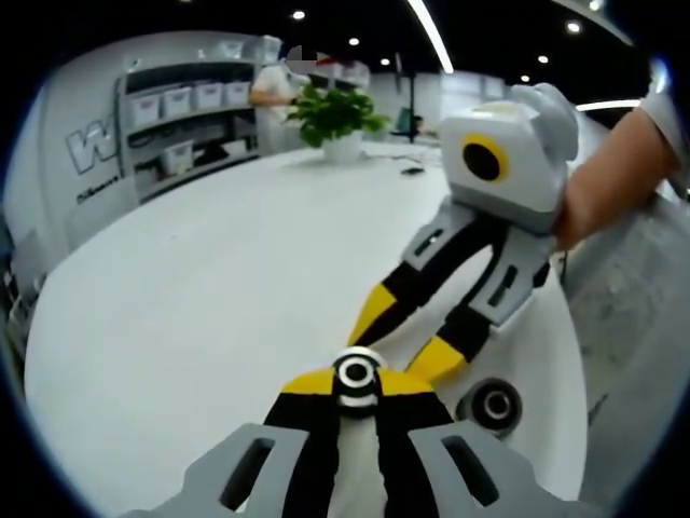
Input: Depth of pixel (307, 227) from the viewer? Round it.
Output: It's 32 cm away.
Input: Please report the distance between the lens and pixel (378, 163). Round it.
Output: Somewhere near 77 cm.
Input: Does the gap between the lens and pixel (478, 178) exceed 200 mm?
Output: No
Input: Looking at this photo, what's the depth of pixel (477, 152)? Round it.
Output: It's roughly 9 cm from the lens.
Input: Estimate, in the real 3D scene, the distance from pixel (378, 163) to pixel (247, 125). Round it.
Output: Roughly 251 cm.
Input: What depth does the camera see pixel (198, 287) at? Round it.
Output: Approximately 21 cm.
